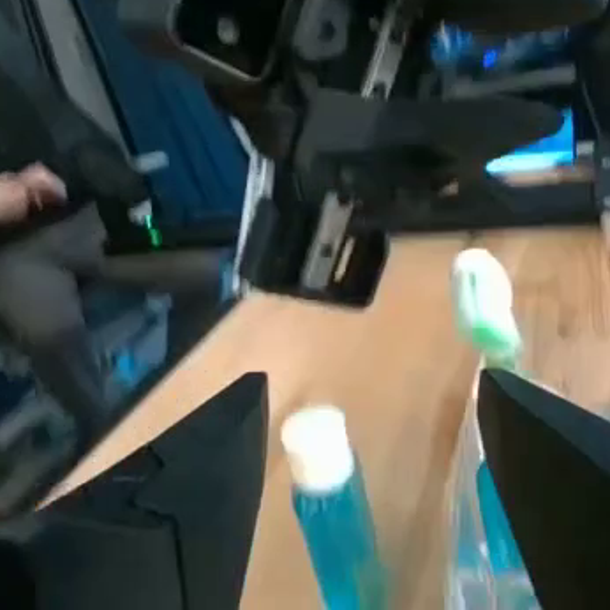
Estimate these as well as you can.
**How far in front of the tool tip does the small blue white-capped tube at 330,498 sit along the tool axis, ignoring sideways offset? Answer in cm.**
6.2 centimeters

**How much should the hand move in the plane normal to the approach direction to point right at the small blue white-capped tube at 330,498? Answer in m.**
0.010 meters left; 0.079 meters down

